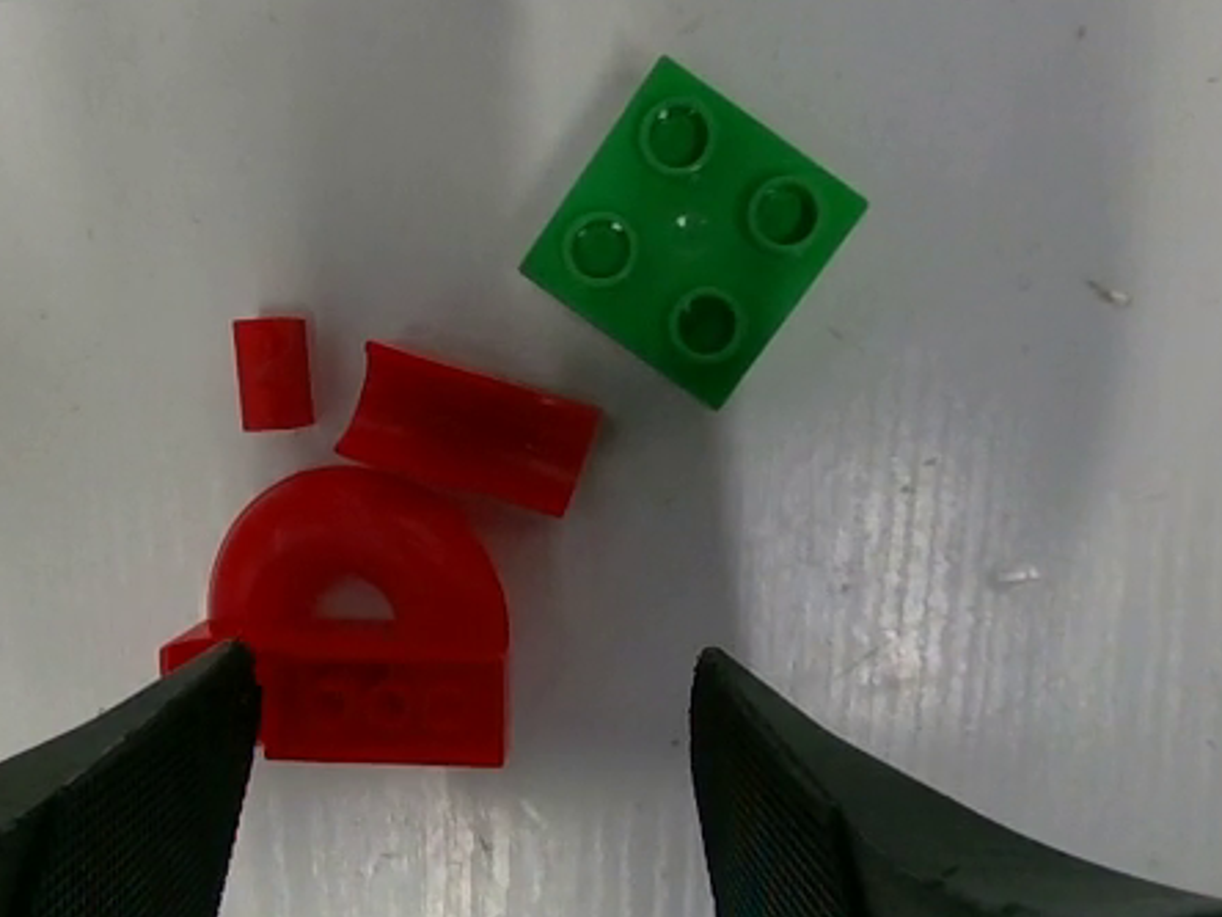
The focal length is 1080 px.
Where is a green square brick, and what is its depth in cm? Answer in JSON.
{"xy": [694, 232], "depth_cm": 13.2}
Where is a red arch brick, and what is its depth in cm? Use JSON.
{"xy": [359, 629], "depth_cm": 15.4}
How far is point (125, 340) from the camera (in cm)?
16.1
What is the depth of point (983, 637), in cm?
15.5
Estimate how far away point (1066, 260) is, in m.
0.146
